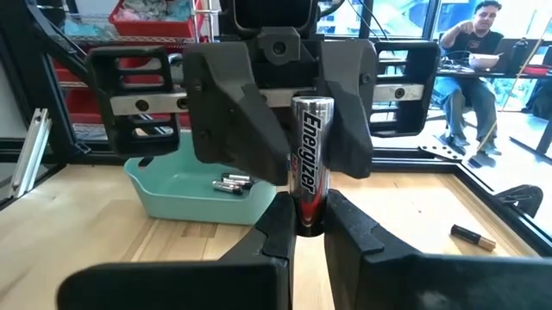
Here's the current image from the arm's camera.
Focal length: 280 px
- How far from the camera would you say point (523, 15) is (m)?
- Around 2.951 meters.
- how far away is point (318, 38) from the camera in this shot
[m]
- Around 0.167 meters.
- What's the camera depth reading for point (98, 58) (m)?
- Around 0.130 meters.
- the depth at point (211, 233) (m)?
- Around 0.364 meters.
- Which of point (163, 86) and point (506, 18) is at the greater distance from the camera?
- Point (506, 18).
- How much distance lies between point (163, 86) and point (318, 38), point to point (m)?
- Around 0.094 meters.
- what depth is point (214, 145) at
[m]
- Around 0.139 meters.
